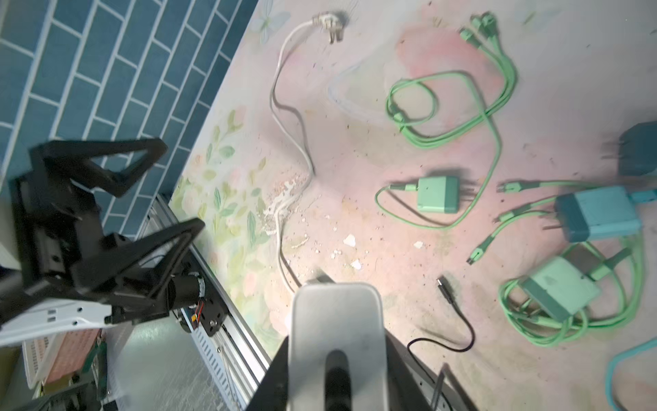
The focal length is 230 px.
**Question:** how far is it the plug at (331, 25) to the spot at pixel (330, 70)
**Answer:** 6.2 cm

**Question:** Guess how far the spot at pixel (330, 70) is from the lens.
**Answer:** 40.8 cm

**Question:** How far does the camera sit from the plug at (331, 25)?
**Answer:** 38.7 cm

